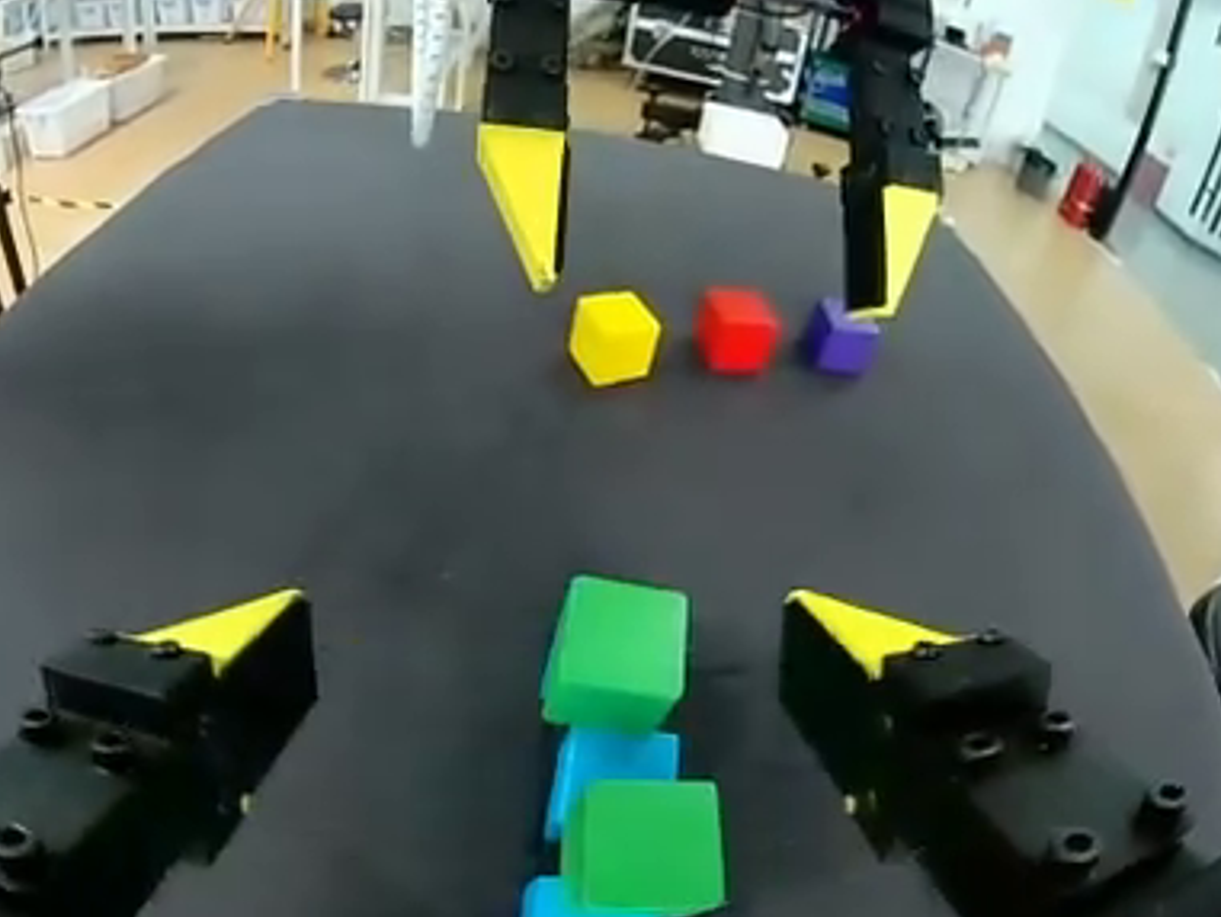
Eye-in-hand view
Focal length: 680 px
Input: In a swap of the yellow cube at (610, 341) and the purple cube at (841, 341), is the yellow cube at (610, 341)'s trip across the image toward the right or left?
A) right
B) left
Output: A
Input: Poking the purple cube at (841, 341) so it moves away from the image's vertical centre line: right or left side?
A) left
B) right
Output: A
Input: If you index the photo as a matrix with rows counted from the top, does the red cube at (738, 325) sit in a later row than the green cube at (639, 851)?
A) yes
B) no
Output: B
